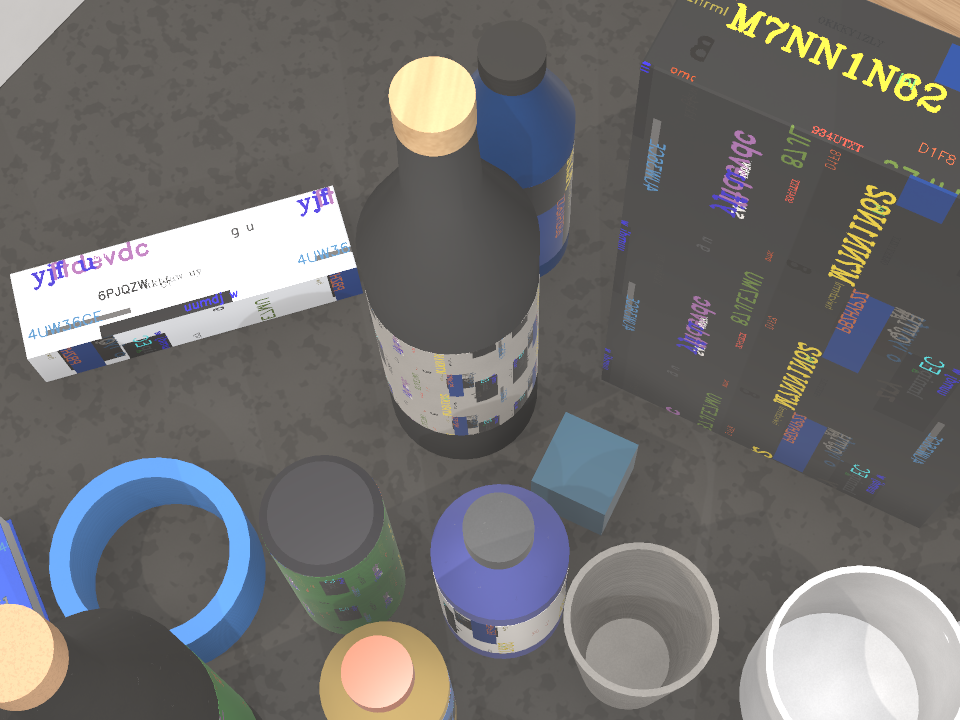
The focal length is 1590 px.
Next: depth of the box at [185, 284] minus depth of the bottle at [386, 676]. Use mm. Roughly is fine.

My estimate is 156 millimetres.

What's the camera's distance to the cup at [639, 623], in mm? Roughly is fine.

I'd say 778 millimetres.

How far are the box at [185, 284] and the bottle at [386, 676] from each other, in mm? Roughly is fine.

Somewhere around 256 millimetres.

Could you tell me how far apart the cup at [639, 623] and the spot at [181, 324] really are, in mm? Roughly is fine.

My estimate is 277 millimetres.

Of the spot at [351, 638] and the spot at [181, 324], which one is farther from the camera?

The spot at [181, 324], it's more distant.

I'd like to know the distance between the spot at [351, 638] and the spot at [748, 23]. Use mm. Roughly is fine.

Estimated: 318 millimetres.

whether the spot at [934, 467] is farther from the viewer than the spot at [748, 23]
Reply YES or NO.

YES

depth from camera for the spot at [610, 677]
Use mm. Roughly is fine.

It's roughly 770 millimetres from the lens.

